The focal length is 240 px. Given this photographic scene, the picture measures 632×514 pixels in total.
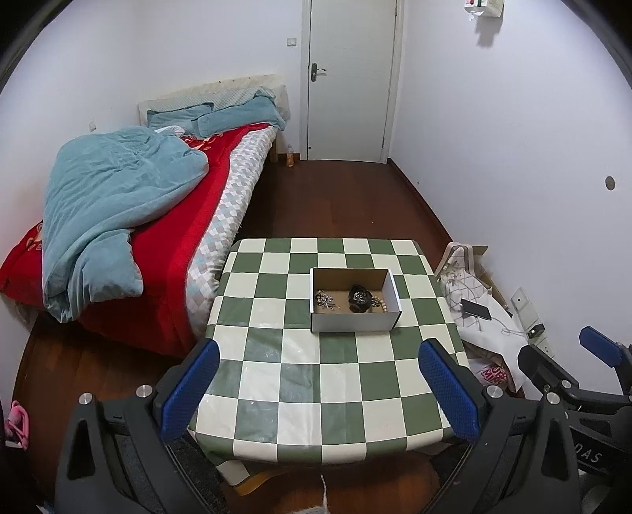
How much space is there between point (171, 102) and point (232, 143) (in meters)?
1.318

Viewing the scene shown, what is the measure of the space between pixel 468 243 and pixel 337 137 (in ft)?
5.538

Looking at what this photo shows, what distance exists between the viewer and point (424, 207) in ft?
5.603

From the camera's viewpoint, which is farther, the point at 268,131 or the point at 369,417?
the point at 268,131

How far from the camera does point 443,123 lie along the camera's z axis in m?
1.293

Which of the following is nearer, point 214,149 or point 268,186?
point 214,149

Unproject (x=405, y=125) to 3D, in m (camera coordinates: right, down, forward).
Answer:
(0.817, -1.228, 1.902)

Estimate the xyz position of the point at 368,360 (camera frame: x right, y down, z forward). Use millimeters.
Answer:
(103, 202, 439)

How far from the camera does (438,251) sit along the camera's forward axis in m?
1.400

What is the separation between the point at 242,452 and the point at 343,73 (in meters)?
2.560

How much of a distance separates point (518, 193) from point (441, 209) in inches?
28.04

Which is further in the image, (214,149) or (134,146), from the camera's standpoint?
(214,149)

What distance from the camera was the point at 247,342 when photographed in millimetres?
458

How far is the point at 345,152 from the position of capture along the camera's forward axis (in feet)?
7.794

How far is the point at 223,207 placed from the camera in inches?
32.14

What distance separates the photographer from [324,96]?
1.950m

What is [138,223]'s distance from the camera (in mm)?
608

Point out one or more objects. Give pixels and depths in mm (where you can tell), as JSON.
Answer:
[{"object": "white cardboard box", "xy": [355, 321], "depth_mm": 458}, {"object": "closed door", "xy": [351, 79], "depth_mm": 1833}, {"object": "green-and-white checked table", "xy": [308, 368], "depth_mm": 425}, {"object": "phone", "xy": [477, 309], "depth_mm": 809}, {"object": "beaded bracelet", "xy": [382, 305]}, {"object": "bed", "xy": [165, 222], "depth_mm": 674}]
